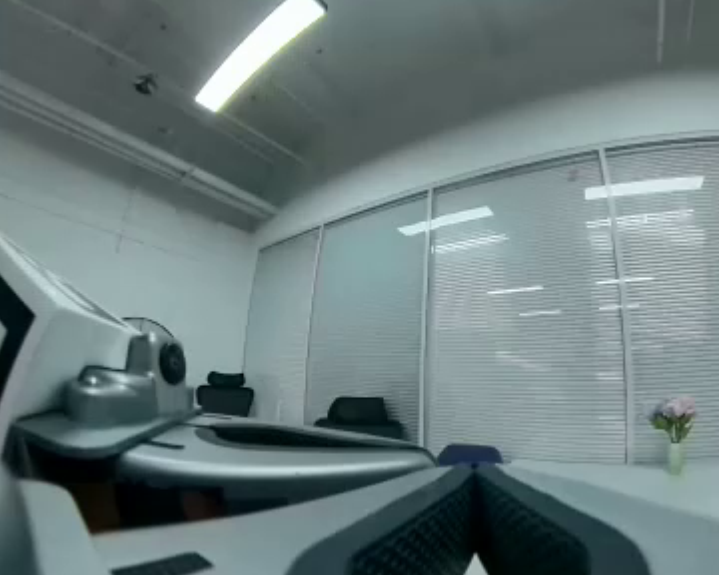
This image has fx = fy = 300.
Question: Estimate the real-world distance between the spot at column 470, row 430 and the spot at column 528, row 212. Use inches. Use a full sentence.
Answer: The straight-line distance between the spot at column 470, row 430 and the spot at column 528, row 212 is 49.5 in.

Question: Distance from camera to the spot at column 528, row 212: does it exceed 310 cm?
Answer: No

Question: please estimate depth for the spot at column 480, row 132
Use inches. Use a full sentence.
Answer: The spot at column 480, row 132 lies at roughly 73.5 in from the camera.

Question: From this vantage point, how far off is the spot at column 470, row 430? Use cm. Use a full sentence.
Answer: The spot at column 470, row 430 appears at a camera distance of 140.2 cm.

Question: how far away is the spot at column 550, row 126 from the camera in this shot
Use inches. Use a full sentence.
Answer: In camera coordinates, the spot at column 550, row 126 has a depth of 59.1 in.

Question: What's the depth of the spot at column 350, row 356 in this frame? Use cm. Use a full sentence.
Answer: In camera coordinates, the spot at column 350, row 356 has a depth of 216.0 cm.

